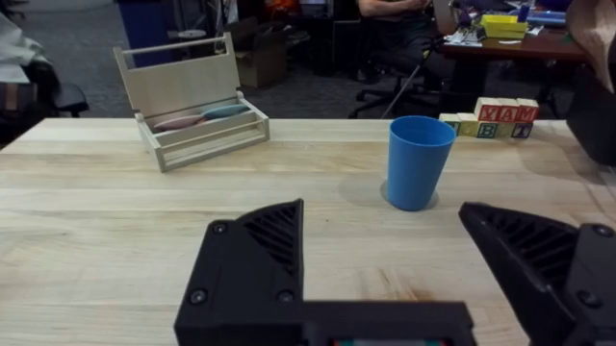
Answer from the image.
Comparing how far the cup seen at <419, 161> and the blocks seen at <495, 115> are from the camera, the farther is the blocks.
